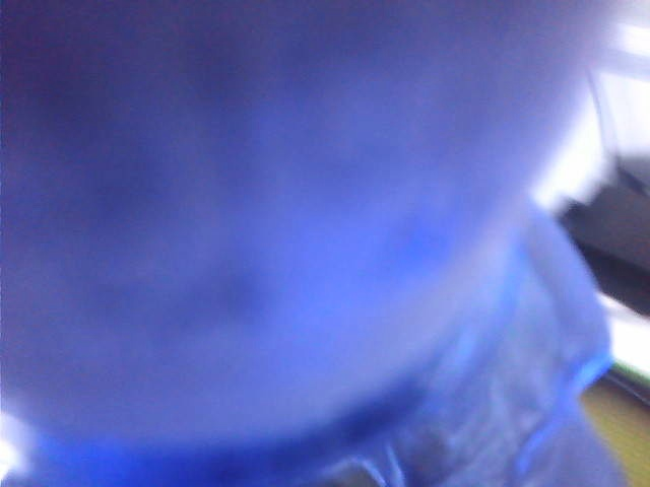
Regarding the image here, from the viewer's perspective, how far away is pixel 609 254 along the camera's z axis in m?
0.27

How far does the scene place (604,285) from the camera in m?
0.28
